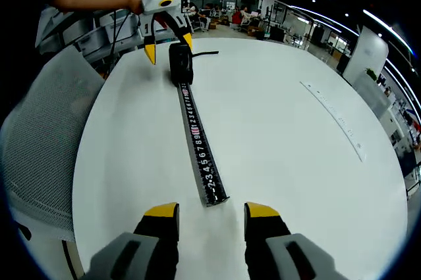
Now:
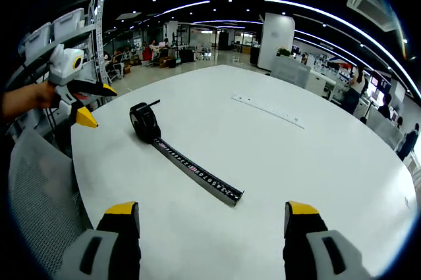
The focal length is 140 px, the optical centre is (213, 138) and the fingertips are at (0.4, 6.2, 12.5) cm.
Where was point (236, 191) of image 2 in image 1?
[222, 190]
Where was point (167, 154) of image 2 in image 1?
[182, 102]
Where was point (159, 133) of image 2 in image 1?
[191, 80]
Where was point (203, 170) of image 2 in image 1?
[205, 139]
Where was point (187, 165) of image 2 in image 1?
[191, 124]
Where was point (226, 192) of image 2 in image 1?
[208, 183]
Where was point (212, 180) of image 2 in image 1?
[205, 156]
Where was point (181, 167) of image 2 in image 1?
[185, 123]
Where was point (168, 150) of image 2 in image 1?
[187, 99]
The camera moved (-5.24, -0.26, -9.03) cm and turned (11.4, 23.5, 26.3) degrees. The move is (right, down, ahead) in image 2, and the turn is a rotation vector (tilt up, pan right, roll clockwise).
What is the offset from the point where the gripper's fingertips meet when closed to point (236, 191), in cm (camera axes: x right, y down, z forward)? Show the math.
In image 1: (222, 190)
Lens distortion: small
With the camera's turn undone = (222, 190) rotated by (-11.4, -23.5, -26.3) degrees = (195, 229)
Disparity in x = 195 - 236 = -41 px
Pixels from centre = 195 - 213 = -18 px
Depth = (focal length * move right - pixels from centre * move ahead) / disparity = (140 * (-5.24) - (-18) * (-9.03)) / (-41) = (-733.6 - 162.54) / (-41) = -896.14 / (-41) = 21.9 cm
Right of the camera ≈ 3.9 cm
Down from the camera ≈ 8.8 cm
Offset = (right, down, depth) - fingertips = (3.9, 8.8, 21.9) - (0.4, 6.2, 12.5) = (3.5, 2.6, 9.4) cm
Between the fingers? no
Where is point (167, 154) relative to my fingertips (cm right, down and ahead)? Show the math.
In image 1: (182, 102)
Lens distortion: small
With the camera's turn undone = (182, 102) rotated by (-11.4, -23.5, -26.3) degrees = (105, 161)
Disparity in x = 105 - 167 = -62 px
Pixels from centre = 105 - 213 = -108 px
Depth = (focal length * move right - pixels from centre * move ahead) / disparity = (140 * (-5.24) - (-108) * (-9.03)) / (-62) = (-733.6 - 975.24) / (-62) = -1708.84 / (-62) = 27.6 cm
Right of the camera ≈ -9.6 cm
Down from the camera ≈ 3.2 cm
Offset = (right, down, depth) - fingertips = (-9.6, 3.2, 27.6) - (0.4, 6.2, 12.5) = (-10.0, -3.0, 15.1) cm
Between the fingers? no
